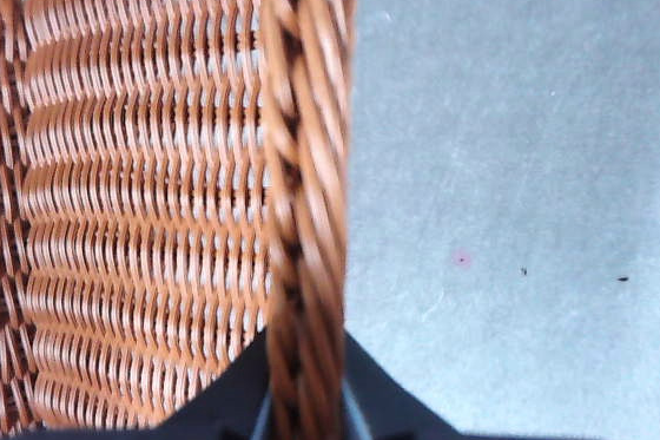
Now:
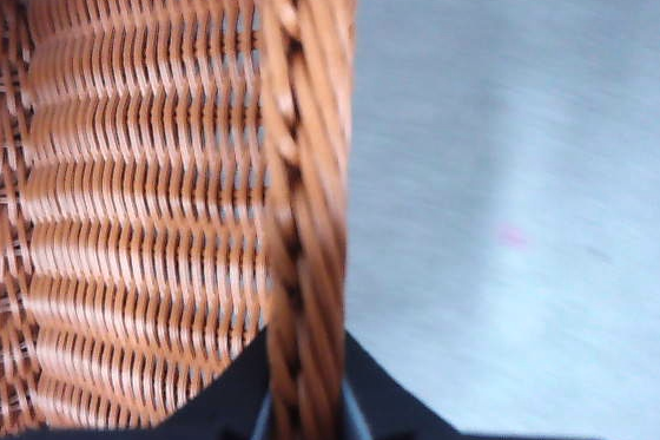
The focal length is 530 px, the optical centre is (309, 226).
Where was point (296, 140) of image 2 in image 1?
moved
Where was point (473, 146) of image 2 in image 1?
[431, 197]
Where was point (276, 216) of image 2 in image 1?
moved
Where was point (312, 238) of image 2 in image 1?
moved
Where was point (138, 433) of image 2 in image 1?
on the gripper
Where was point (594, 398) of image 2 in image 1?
[532, 388]
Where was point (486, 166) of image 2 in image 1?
[441, 210]
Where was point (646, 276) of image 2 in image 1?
[565, 290]
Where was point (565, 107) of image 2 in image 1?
[493, 169]
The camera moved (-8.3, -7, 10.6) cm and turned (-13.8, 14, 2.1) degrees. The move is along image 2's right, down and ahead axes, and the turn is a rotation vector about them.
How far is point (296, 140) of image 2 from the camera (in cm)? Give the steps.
In image 1: it moved, so can't triangulate
Depth: about 8.7 cm
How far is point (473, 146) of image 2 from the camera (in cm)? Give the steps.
In image 1: (431, 197)
Lens distortion: small
Corrected for the turn = (431, 197) rotated by (13.8, -14, -2.1) degrees = (298, 64)
Parallax in x = 298 - 473 = -175 px
Pixels from centre = 298 - 309 = -11 px
Depth = (focal length * move right - pixels from centre * move ahead) / parallax = (530 * (-8.3) - (-11) * 10.6) / (-175) = (-4399 - (-116.6)) / (-175) = -4282.4 / (-175) = 24.5 cm
